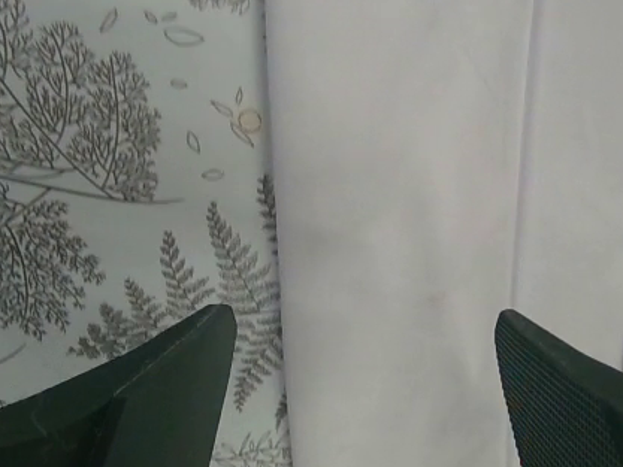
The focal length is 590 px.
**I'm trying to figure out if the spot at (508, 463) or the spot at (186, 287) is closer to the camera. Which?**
The spot at (186, 287)

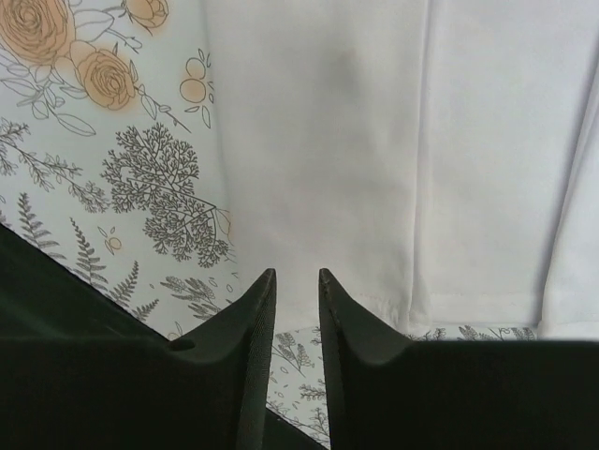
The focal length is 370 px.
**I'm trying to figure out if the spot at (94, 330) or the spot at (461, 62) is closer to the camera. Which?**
The spot at (461, 62)

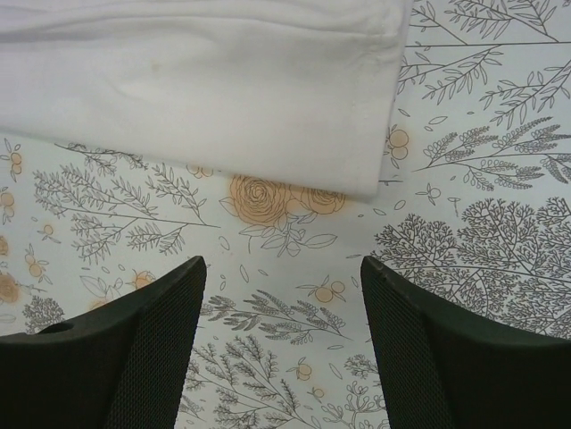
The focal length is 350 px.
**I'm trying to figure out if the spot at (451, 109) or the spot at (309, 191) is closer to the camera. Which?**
The spot at (451, 109)

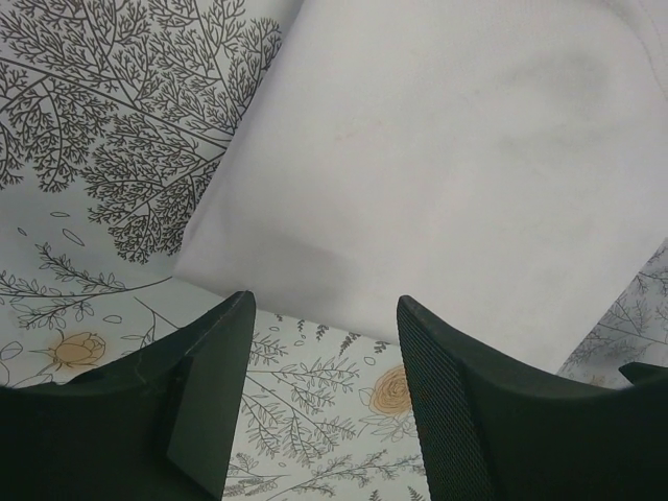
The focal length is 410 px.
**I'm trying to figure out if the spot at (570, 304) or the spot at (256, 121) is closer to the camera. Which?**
The spot at (256, 121)

